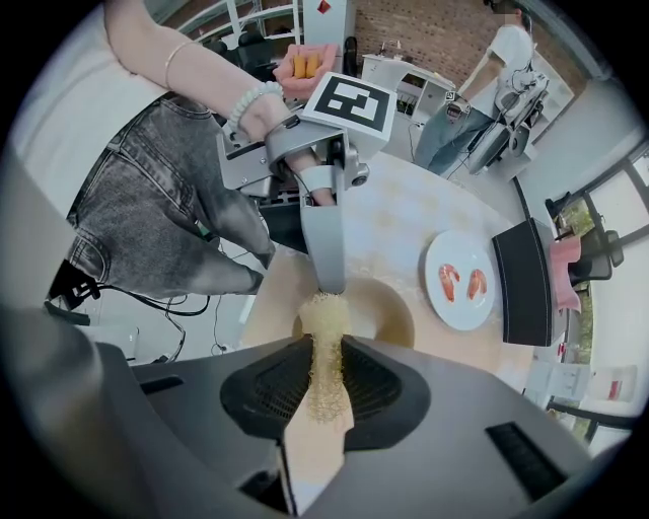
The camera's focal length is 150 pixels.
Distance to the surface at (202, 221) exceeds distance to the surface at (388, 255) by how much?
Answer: Just about 62 mm.
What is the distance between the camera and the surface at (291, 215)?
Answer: Close to 156 mm.
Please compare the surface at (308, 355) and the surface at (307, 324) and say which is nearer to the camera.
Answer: That would be the surface at (308, 355).
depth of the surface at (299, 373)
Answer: Roughly 84 mm.
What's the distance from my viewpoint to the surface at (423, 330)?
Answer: Depth: 180 mm.
